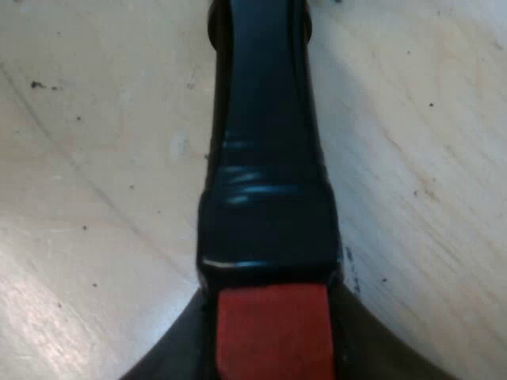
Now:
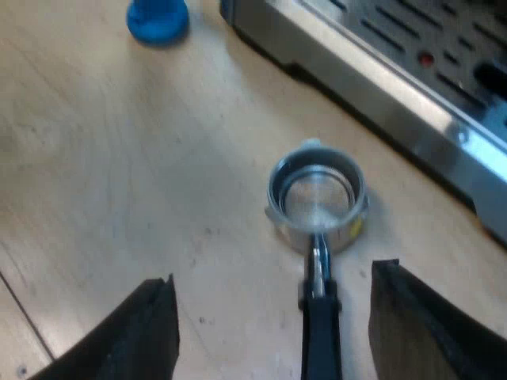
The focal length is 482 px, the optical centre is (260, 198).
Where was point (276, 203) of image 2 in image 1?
out of view
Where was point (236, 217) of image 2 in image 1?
out of view
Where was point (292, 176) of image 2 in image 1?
out of view
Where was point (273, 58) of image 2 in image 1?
out of view
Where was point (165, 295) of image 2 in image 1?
on the gripper
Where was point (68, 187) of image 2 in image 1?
out of view
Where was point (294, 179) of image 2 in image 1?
out of view
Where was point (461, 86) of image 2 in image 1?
out of view
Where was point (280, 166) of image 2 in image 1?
out of view
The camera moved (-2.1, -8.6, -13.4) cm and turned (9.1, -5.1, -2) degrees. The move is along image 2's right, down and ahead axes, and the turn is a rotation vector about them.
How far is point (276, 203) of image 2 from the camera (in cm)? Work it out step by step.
Same point in image 1: out of view, so can't triangulate
Depth by eye: about 30.2 cm
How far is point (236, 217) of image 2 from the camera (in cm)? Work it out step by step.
Same point in image 1: out of view, so can't triangulate
Depth by eye: about 33.3 cm
